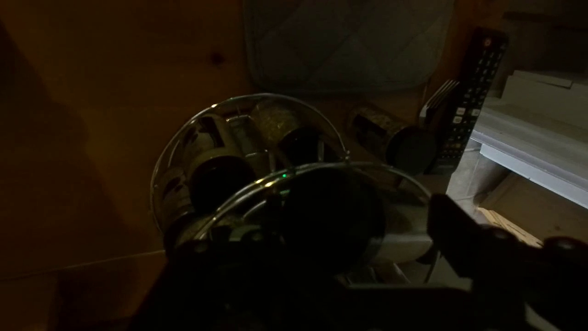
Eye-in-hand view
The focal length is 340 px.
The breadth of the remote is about 4.0 cm.
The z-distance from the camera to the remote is 34.7 cm.
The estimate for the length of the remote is 16.6 cm.
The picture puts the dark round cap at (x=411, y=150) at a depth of 28.8 cm.
